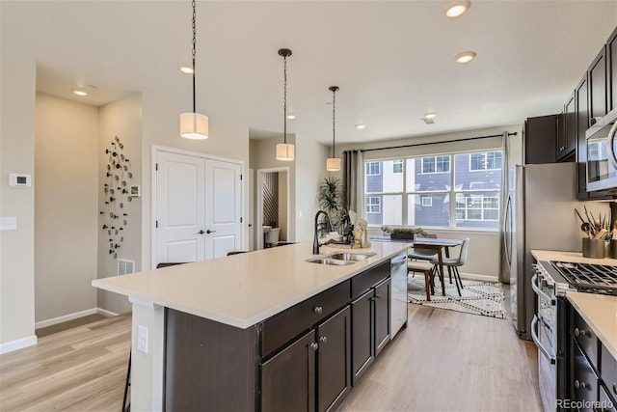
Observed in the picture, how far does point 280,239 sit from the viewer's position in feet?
25.6

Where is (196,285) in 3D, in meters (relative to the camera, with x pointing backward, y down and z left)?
(-1.61, 0.42, 0.60)

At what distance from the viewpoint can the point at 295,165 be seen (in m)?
5.85

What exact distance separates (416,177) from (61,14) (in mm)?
5743

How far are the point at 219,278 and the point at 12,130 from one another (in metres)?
2.68

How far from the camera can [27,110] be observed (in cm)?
289

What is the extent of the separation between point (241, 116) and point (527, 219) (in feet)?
13.0

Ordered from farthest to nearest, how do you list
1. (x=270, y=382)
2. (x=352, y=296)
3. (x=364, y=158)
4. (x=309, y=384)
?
(x=364, y=158)
(x=352, y=296)
(x=309, y=384)
(x=270, y=382)

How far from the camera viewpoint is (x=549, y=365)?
1.76m

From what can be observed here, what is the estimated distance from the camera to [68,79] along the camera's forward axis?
3.34 metres

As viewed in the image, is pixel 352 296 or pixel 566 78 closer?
pixel 352 296

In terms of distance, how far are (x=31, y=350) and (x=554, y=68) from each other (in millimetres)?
5671

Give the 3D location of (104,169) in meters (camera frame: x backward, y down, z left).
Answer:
(-4.13, -0.50, 2.78)

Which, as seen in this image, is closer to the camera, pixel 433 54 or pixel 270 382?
pixel 270 382

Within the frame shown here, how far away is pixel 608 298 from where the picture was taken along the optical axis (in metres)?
1.45

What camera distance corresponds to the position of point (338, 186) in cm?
681

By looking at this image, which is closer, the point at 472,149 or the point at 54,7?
the point at 54,7

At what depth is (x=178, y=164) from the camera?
13.6ft

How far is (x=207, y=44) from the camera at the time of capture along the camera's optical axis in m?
2.62

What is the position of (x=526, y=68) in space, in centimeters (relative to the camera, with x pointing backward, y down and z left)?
(-306, -138, -221)

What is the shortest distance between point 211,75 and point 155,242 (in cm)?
215

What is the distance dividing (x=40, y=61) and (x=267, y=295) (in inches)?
132

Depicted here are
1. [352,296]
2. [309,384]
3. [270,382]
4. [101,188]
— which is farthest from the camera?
[101,188]
